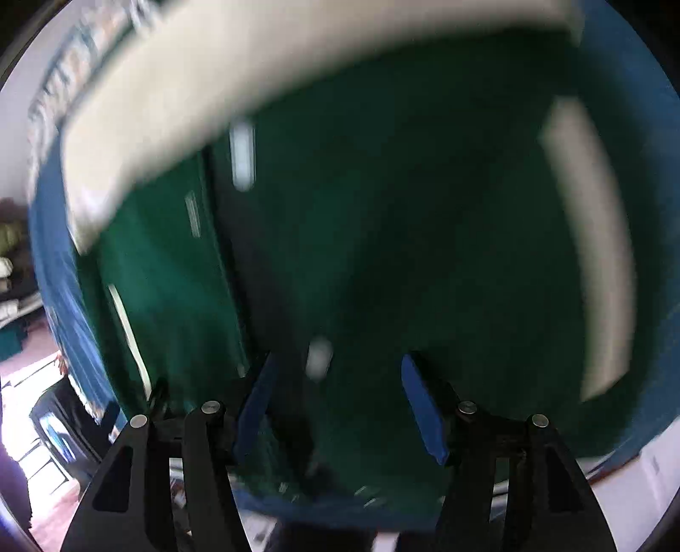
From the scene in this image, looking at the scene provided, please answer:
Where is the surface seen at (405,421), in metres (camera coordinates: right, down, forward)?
(0.039, 0.084, 0.141)

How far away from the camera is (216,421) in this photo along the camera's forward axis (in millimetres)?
67

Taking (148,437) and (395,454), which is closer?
(148,437)

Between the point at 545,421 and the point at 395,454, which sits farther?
the point at 395,454

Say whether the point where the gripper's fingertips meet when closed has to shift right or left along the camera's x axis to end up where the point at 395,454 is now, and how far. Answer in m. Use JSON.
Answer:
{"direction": "right", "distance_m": 0.035}

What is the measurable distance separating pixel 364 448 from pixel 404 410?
4.3cm

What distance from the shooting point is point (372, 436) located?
147 millimetres

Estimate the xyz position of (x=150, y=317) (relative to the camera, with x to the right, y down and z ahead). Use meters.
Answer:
(-0.144, 0.025, 0.157)

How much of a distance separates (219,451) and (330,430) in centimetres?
11.0

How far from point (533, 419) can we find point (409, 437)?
0.331 ft

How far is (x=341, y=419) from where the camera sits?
148 mm

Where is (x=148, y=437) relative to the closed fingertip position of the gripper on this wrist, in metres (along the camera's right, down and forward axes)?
(-0.060, 0.010, -0.077)

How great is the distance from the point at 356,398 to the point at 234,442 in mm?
94

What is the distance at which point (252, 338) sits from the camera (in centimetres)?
14.4

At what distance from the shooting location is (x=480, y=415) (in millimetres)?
69

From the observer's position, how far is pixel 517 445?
0.171ft

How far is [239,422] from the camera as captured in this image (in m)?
0.069

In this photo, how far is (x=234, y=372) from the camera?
14.9 centimetres

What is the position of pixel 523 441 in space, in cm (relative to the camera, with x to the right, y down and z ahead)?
(5.4, 4.7, 5.3)

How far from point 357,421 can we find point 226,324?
0.100 m

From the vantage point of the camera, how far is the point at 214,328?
0.482ft

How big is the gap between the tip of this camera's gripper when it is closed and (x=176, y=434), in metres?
0.088

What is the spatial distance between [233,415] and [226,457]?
0.057ft
